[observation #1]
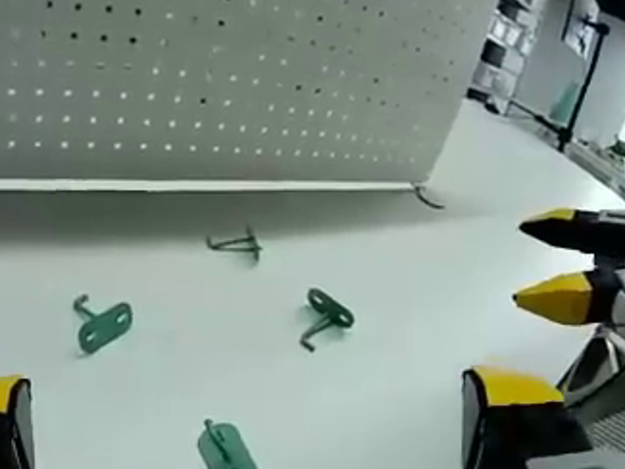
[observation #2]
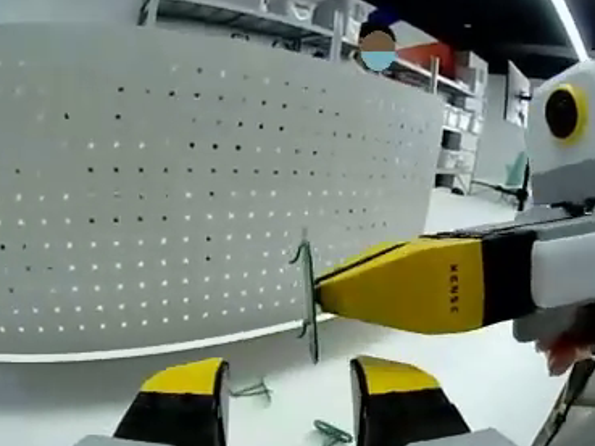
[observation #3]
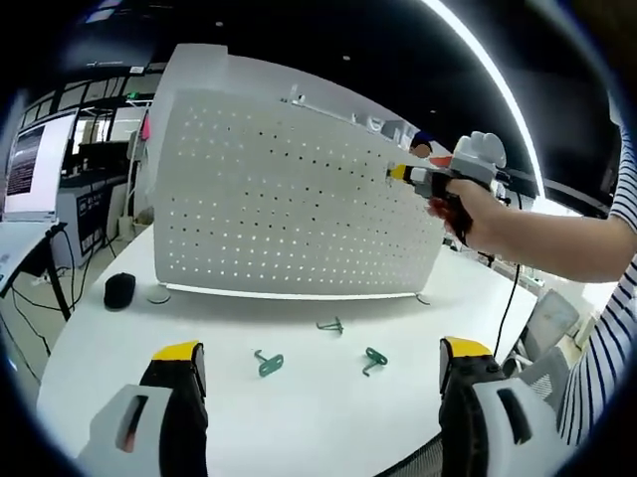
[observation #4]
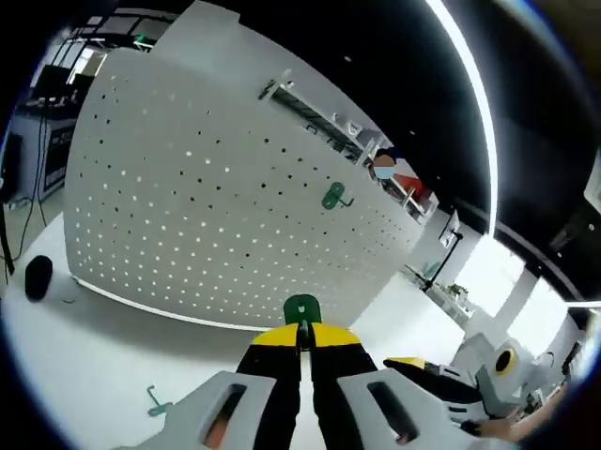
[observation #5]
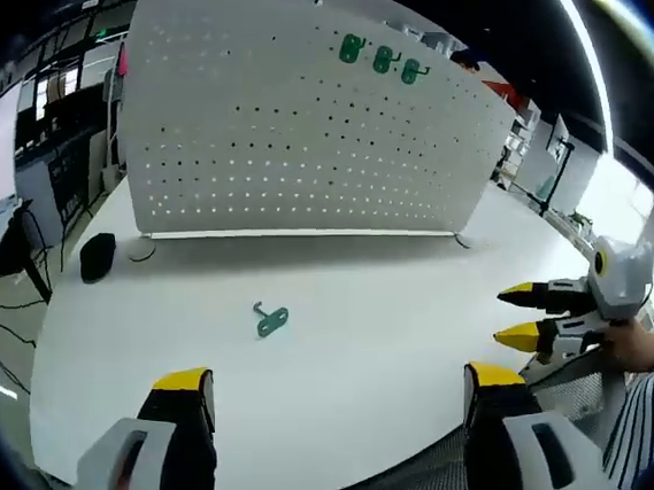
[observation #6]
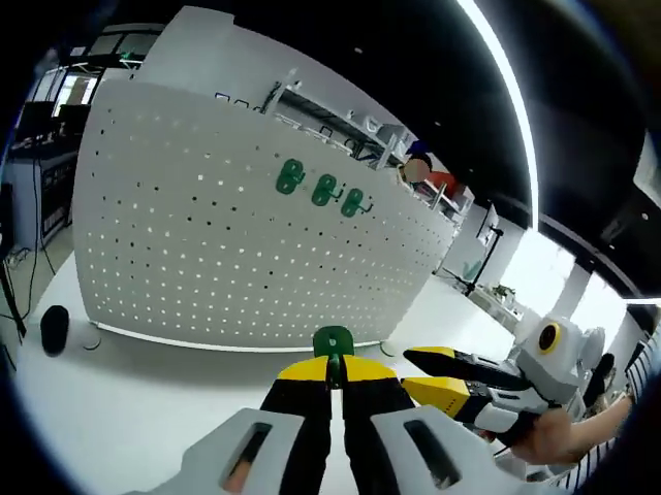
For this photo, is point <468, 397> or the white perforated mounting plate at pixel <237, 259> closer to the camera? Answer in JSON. {"answer": "point <468, 397>"}
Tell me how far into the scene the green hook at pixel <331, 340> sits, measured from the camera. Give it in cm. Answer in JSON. {"answer_cm": 12.1}
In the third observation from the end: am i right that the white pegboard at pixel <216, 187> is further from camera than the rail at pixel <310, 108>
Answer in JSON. {"answer": false}
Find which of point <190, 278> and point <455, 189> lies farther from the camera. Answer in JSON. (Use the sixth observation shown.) {"answer": "point <455, 189>"}
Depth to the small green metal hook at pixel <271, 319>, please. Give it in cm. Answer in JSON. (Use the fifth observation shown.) {"answer_cm": 25.5}
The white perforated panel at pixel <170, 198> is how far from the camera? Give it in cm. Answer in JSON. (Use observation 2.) {"answer_cm": 33.5}
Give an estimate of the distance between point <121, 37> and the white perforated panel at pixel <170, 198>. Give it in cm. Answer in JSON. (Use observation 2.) {"answer_cm": 17.1}
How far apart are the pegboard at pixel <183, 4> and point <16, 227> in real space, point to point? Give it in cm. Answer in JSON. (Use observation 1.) {"answer_cm": 24.3}
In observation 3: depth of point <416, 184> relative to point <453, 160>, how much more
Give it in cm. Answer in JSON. {"answer_cm": 6.1}
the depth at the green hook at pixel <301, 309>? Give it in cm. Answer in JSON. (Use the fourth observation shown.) {"answer_cm": 12.7}
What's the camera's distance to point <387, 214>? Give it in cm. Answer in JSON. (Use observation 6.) {"answer_cm": 35.4}
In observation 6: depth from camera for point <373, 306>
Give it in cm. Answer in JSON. {"answer_cm": 46.5}
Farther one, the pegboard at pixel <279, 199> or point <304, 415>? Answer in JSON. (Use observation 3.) {"answer": "pegboard at pixel <279, 199>"}
